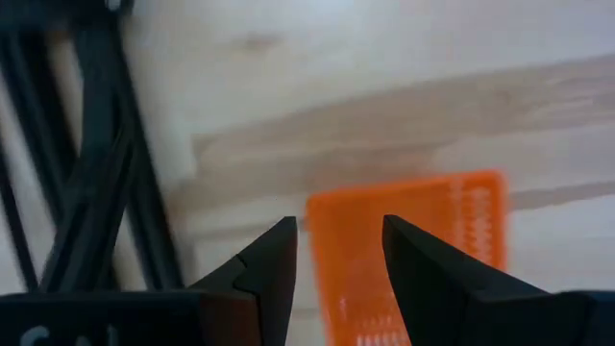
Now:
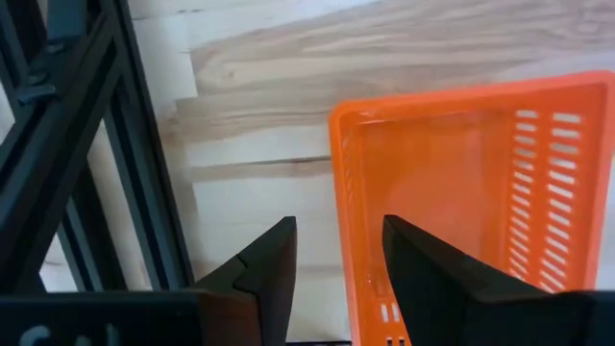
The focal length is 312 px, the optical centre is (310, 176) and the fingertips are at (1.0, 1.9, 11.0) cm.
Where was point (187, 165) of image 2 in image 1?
[190, 232]
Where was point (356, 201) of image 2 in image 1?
[328, 259]
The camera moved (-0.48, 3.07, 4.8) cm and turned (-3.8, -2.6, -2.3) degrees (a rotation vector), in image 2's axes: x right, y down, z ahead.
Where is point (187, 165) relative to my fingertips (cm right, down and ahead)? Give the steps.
Same point in image 1: (190, 232)
Lens distortion: small
Corrected for the turn = (190, 232) rotated by (3.8, 2.6, 2.3) degrees = (205, 206)
Parallax in y = 206 - 165 = 41 px
Pixels from centre = 206 - 176 = 30 px
Depth = (focal length × move down - pixels from centre × move ahead) / parallax = (312 × 3.07 - 30 × 4.8) / 41 = (957.84 - 144) / 41 = 813.84 / 41 = 19.8 cm
Right of the camera = (x - centre x) × depth / focal length = (187 - 310) × 19.8 / 312 = -7.8 cm
Down from the camera = (y - centre y) × depth / focal length = (165 - 176) × 19.8 / 312 = -0.7 cm
From the fingertips = (right, down, depth) - fingertips = (-7.8, -0.7, 19.8) - (1.0, 1.9, 11.0) = (-8.8, -2.6, 8.8) cm
Would closing now pinch that exact spot? no
